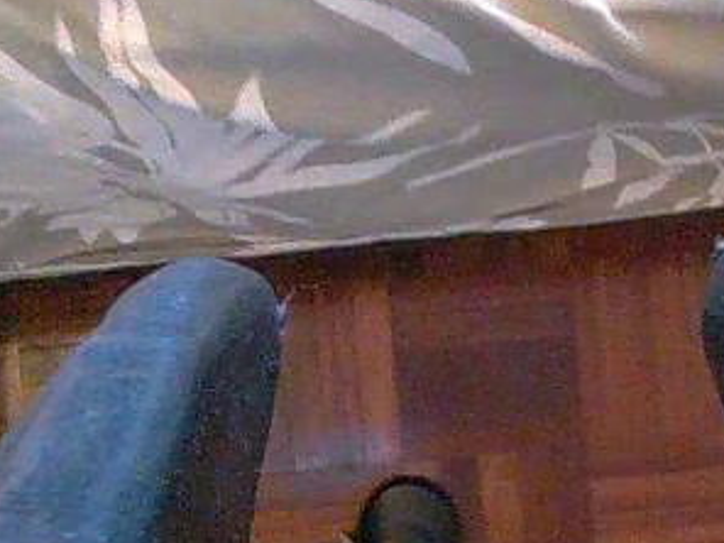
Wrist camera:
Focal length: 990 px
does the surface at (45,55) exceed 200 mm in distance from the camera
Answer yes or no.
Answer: Yes.
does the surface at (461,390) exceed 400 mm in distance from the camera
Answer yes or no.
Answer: Yes.
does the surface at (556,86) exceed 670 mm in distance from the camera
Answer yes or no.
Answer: No.
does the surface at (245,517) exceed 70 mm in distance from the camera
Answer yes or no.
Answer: Yes.
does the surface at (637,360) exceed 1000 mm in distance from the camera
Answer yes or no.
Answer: No.
